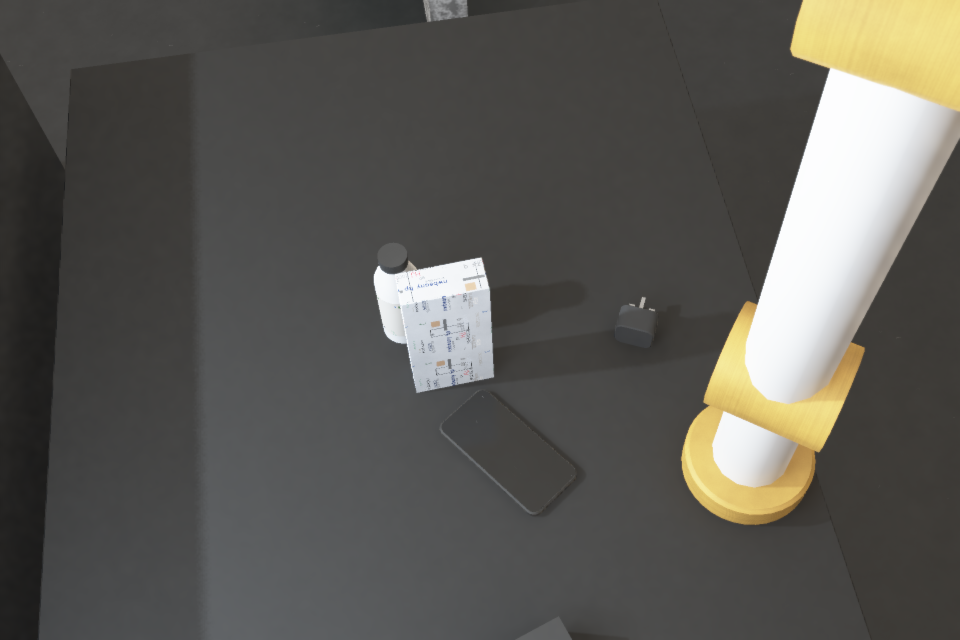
To grasp the phone, what opening width is needed?
Something like 6.8 cm.
What's the camera depth reading for the plug?
About 117.3 cm from the camera.
Tell me the actual length of the phone.
It's about 14.1 cm long.
Roughly how far is the phone at column 508, row 452 from the box at column 447, row 323 in the actual scene?
approx 15.7 cm
